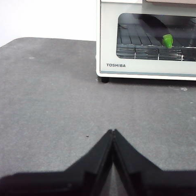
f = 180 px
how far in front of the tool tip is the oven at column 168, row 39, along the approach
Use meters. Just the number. 0.290
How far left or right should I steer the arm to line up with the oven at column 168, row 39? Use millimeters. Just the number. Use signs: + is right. +113
